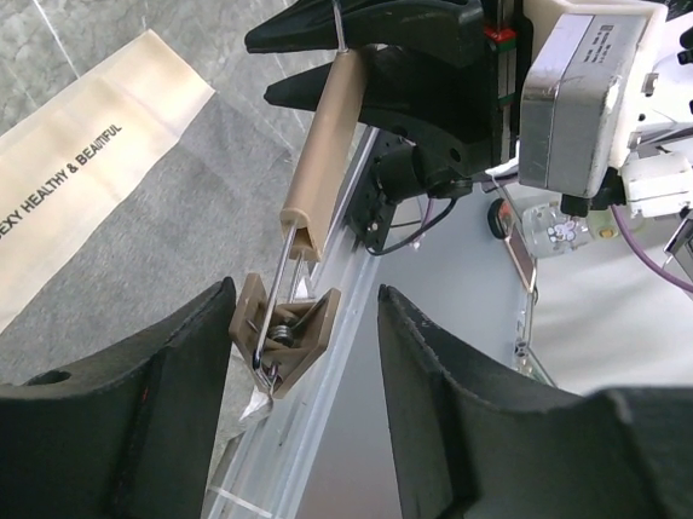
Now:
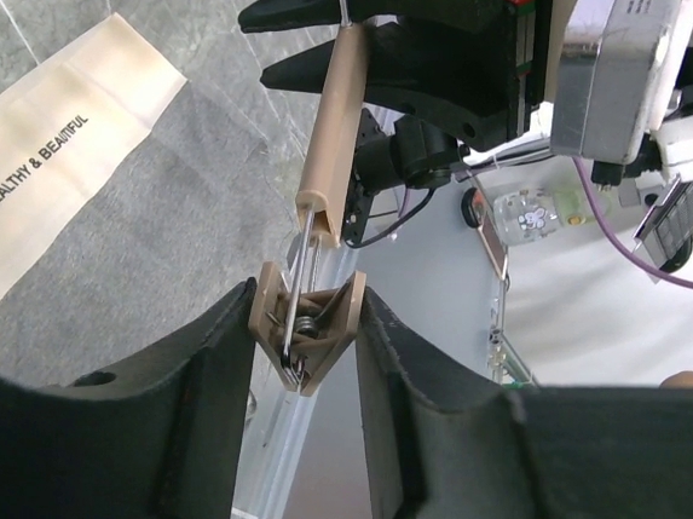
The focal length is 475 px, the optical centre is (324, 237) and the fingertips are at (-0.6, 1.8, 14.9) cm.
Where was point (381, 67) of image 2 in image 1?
[378, 90]
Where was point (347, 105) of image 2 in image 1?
[337, 128]
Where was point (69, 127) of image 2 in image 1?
[104, 135]
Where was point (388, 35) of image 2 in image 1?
[388, 60]
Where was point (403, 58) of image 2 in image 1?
[399, 82]
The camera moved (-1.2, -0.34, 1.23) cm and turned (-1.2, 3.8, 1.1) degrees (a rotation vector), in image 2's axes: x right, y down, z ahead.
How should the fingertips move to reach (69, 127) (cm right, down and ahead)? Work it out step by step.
Match in image 1: (104, 135)
Lens distortion: small
With the camera's turn undone = (104, 135) rotated by (1.2, -3.8, -1.1) degrees = (61, 126)
Shift in x = 61 - 69 = -8 px, too small to triangulate
Depth ≈ 32.8 cm
Right of the camera ≈ -17.8 cm
Down from the camera ≈ -7.7 cm
Offset = (right, down, depth) - fingertips = (-17.8, -7.7, 32.8) - (-0.6, 1.8, 14.9) = (-17.2, -9.5, 17.9) cm
Would the fingertips close on that exact spot? no
